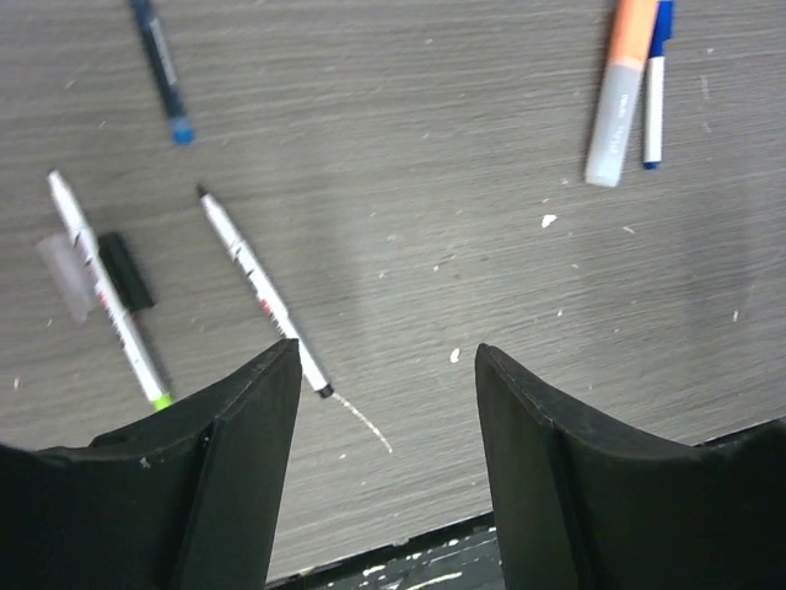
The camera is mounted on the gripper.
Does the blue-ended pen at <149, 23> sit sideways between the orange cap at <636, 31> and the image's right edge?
no

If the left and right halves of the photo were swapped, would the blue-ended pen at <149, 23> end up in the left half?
no

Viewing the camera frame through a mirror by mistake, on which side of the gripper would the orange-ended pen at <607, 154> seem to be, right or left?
left

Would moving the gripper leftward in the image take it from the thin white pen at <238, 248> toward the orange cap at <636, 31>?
no

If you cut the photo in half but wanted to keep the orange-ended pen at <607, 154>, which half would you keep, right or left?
right

